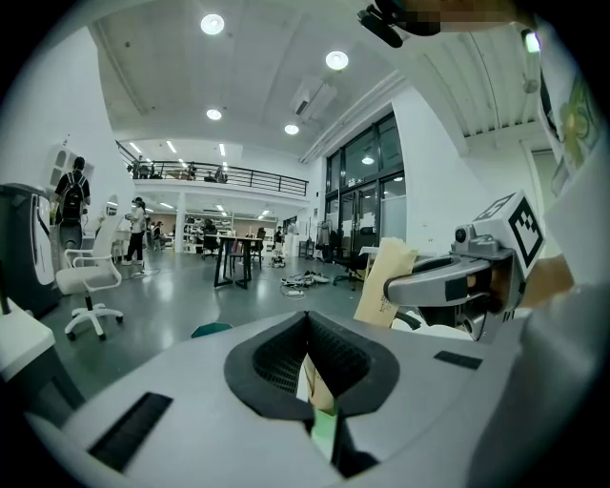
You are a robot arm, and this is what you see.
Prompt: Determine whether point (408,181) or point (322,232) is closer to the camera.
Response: point (408,181)

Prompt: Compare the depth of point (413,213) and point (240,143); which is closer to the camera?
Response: point (413,213)

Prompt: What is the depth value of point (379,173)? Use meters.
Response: roughly 3.50 metres

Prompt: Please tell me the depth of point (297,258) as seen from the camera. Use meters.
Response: roughly 5.77 metres

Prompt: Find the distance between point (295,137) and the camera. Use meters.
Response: roughly 5.72 metres

